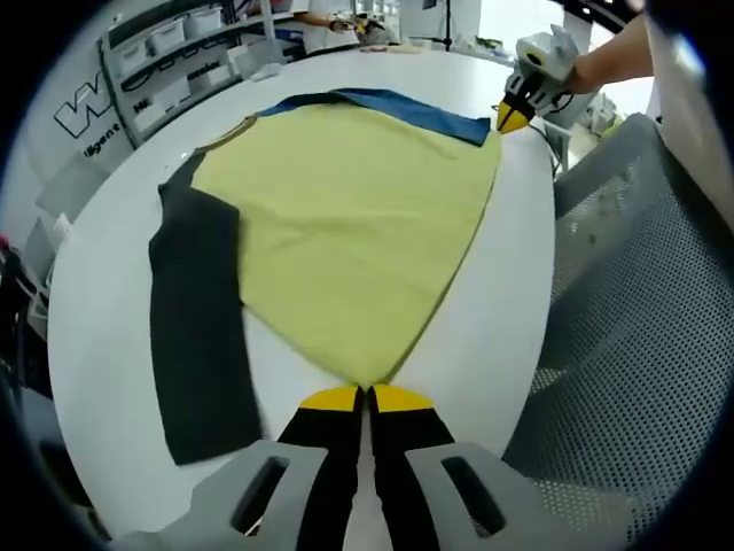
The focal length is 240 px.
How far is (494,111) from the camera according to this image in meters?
0.345

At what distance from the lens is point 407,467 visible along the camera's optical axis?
0.051 metres

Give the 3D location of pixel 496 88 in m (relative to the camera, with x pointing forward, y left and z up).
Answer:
(0.473, -0.352, 0.528)

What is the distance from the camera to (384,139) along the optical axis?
261 mm

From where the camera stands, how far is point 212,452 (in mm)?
98

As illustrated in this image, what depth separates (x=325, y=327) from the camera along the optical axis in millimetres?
144

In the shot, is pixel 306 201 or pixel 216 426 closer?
pixel 216 426

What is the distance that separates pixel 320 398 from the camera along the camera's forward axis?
9.3cm

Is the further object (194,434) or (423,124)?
(423,124)

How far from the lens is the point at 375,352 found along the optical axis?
13.5 cm

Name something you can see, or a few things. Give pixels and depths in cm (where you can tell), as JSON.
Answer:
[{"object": "yellow garment", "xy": [344, 230], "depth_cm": 18.4}, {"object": "round white table", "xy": [103, 334]}]

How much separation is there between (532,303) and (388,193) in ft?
0.489

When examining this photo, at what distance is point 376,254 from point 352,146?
0.158 metres

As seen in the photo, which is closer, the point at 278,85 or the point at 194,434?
the point at 194,434

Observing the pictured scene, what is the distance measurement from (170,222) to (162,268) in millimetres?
60

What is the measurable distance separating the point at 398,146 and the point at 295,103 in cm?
25.2

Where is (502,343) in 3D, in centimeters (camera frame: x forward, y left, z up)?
(13.6, -8.4, -4.4)

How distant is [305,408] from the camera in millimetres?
84
